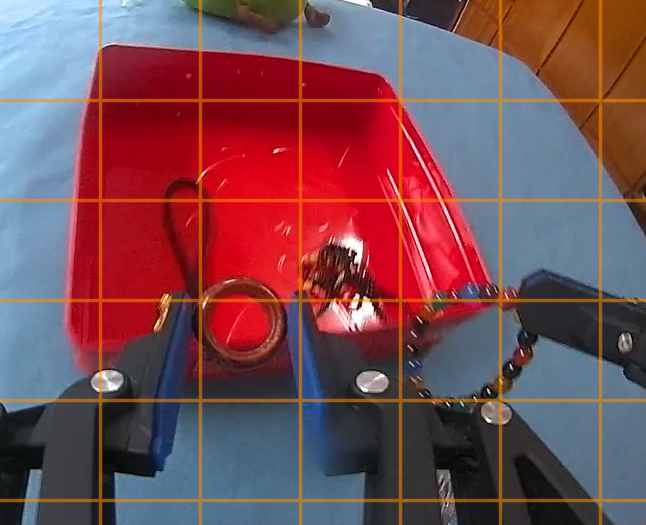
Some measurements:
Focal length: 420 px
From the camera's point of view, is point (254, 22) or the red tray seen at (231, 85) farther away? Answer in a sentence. Point (254, 22) is further away.
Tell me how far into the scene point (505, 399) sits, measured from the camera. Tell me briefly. 30.5 cm or so.
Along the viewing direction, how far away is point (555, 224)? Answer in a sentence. I'd estimate 46.6 cm.
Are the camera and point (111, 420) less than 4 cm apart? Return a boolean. False
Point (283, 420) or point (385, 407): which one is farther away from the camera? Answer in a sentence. Point (283, 420) is further away.
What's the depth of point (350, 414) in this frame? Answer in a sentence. I'd say 8.0 cm.
